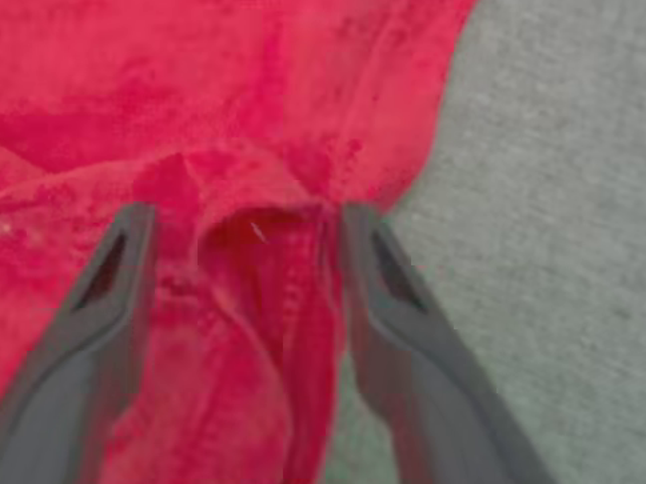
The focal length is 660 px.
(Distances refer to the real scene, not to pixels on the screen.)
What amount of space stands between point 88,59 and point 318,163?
0.183ft

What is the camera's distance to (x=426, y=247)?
0.136 metres

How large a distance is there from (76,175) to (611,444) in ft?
0.376

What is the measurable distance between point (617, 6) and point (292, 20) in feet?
0.254

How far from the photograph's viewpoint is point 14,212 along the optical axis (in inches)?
4.82

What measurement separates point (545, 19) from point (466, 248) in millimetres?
60

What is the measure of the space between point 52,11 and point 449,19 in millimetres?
91

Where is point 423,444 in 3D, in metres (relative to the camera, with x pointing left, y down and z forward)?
(-0.011, 0.022, 0.075)

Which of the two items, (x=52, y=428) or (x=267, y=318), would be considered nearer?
(x=52, y=428)

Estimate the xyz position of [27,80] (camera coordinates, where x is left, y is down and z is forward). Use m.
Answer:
(0.064, -0.035, 0.133)

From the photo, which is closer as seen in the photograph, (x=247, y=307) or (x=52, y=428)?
(x=52, y=428)

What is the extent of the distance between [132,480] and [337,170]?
0.233 ft

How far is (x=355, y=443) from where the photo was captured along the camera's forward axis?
0.128 m

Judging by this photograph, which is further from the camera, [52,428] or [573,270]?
[573,270]

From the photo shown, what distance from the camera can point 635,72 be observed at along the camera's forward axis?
0.154 metres

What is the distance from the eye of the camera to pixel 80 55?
137mm

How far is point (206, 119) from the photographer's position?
13.6 centimetres

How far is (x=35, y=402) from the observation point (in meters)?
0.072

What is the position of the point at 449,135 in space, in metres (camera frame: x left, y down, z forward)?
(-0.026, -0.023, 0.143)

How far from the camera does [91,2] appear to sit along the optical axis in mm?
140

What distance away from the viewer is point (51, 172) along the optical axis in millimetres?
129
